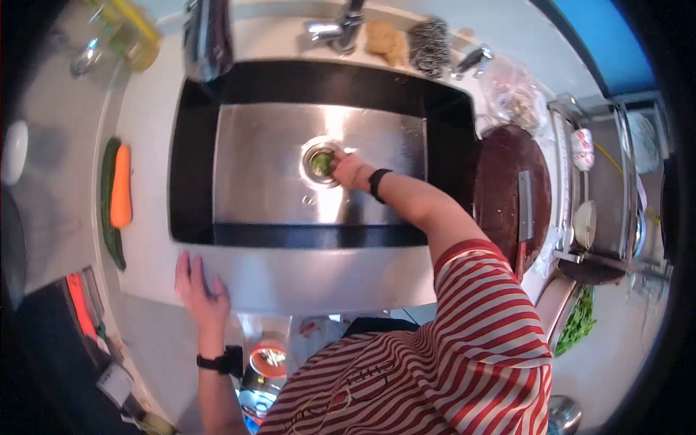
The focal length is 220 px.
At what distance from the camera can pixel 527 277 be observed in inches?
20.82

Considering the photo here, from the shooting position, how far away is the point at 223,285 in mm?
333

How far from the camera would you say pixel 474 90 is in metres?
0.399

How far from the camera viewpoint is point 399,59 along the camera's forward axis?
35.9 centimetres

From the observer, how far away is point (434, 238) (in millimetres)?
273

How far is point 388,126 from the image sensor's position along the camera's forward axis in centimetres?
60.2

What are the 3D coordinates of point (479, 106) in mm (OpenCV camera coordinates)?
(328, -239, 407)

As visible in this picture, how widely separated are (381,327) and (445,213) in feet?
0.900

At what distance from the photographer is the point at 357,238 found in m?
0.803

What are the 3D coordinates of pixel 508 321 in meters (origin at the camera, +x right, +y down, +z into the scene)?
(0.136, 0.090, 0.123)

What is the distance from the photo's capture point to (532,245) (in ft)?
1.374

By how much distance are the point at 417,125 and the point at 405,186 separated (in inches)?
14.17

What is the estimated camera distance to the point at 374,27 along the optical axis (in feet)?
1.089

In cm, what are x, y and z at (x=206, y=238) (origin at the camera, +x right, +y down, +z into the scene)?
(-34.5, 7.7, 50.9)
